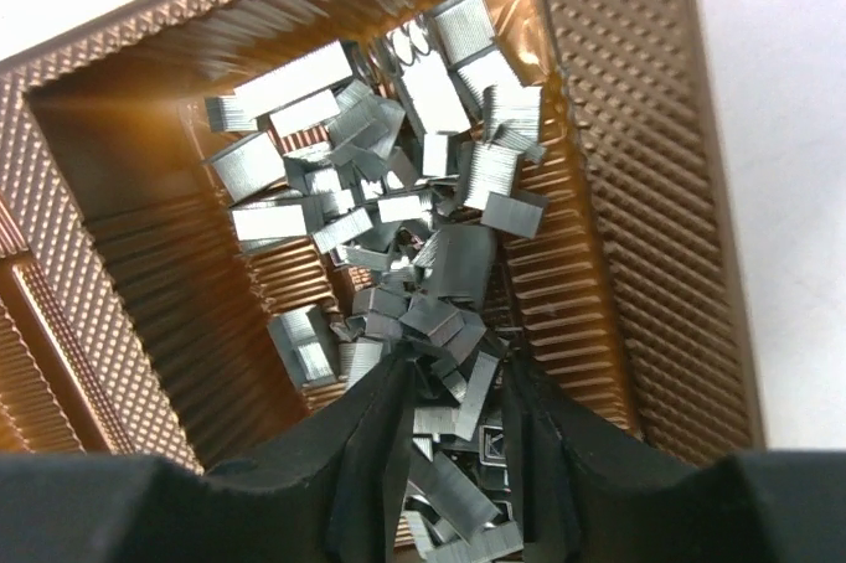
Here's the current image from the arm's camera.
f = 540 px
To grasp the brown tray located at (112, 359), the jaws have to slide left.
